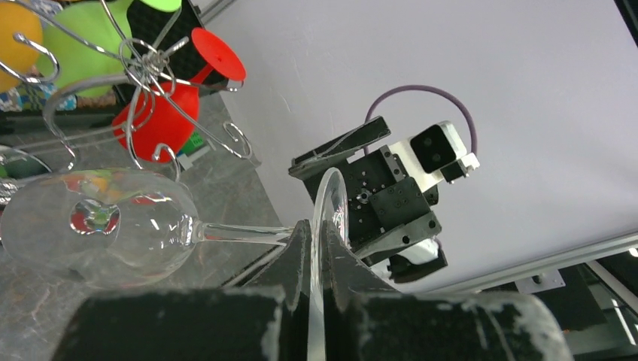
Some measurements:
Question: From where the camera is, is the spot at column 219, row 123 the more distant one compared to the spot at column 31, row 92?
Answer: yes

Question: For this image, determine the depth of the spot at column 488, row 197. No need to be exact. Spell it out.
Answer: eighty-one centimetres

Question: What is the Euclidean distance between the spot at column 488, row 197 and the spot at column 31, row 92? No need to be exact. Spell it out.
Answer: ninety-one centimetres

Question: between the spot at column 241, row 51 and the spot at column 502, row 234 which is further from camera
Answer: the spot at column 241, row 51

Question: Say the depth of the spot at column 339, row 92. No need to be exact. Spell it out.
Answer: eighty-nine centimetres

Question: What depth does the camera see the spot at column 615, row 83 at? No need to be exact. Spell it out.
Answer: sixty-nine centimetres

